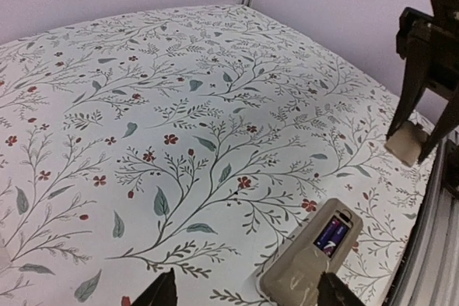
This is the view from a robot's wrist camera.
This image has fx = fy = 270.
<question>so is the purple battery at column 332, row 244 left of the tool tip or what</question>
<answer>no</answer>
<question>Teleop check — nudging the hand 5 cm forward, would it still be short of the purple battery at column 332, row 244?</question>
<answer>yes</answer>
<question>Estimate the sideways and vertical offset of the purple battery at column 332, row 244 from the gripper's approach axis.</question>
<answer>right: 7.6 cm / down: 8.3 cm</answer>
